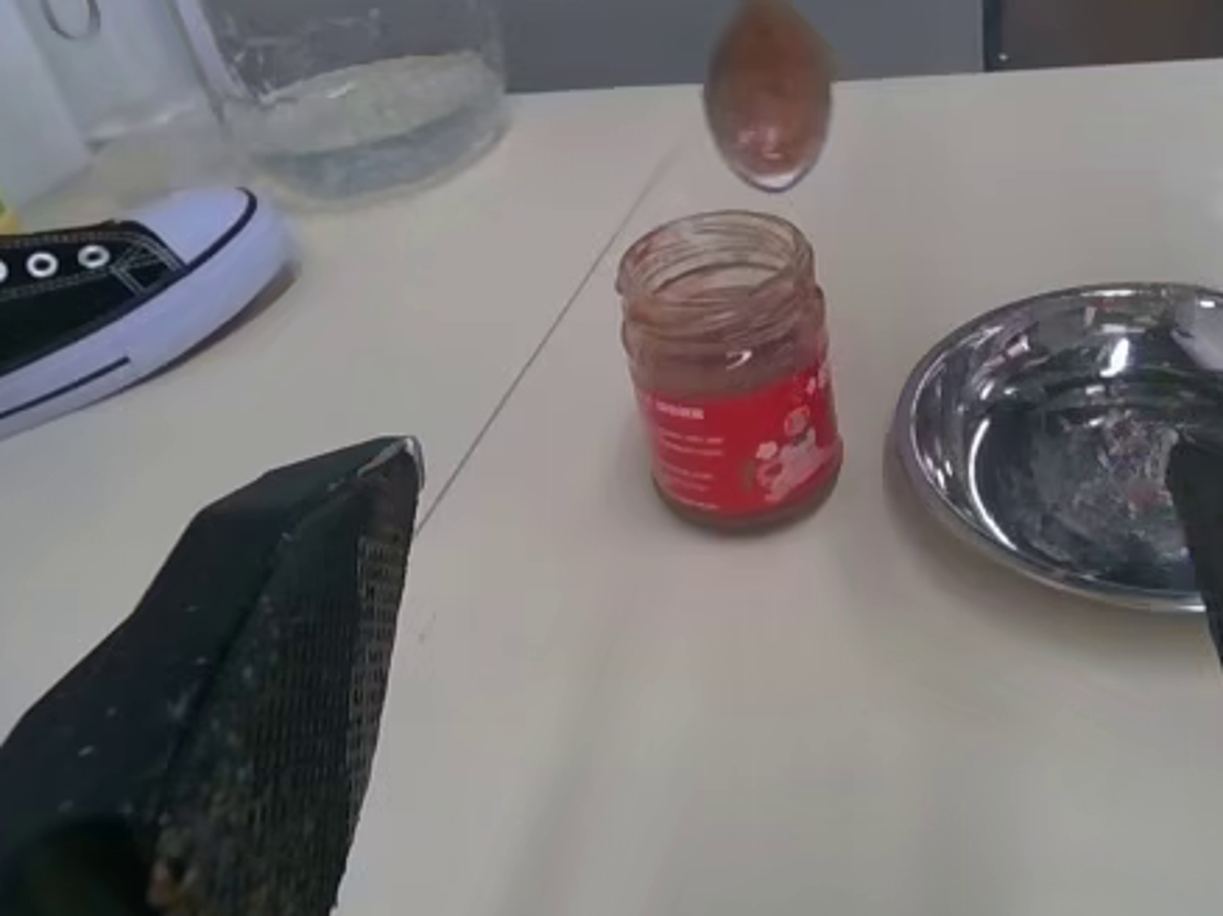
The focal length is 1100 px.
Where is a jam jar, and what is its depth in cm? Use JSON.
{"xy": [724, 311], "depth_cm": 27.8}
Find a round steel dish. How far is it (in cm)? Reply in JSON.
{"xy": [1042, 420], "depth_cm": 32.7}
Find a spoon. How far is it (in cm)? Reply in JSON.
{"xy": [769, 93], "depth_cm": 23.4}
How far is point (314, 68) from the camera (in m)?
0.641
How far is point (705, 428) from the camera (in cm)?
29.2
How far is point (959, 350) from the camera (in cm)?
33.7
